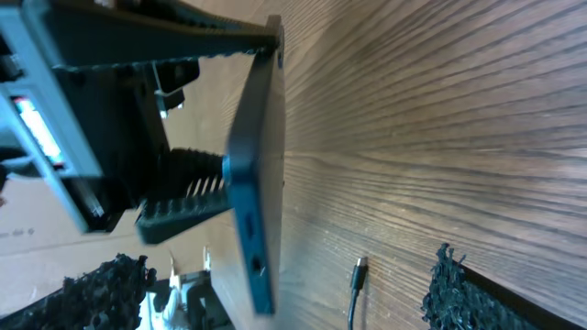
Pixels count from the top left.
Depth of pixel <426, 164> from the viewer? 19.9 centimetres
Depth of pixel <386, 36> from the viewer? 22.1 centimetres
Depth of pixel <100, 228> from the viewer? 14.4 centimetres
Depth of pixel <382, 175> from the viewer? 23.6 centimetres
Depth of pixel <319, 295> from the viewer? 33.9 centimetres
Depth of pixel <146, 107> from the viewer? 16.1 centimetres
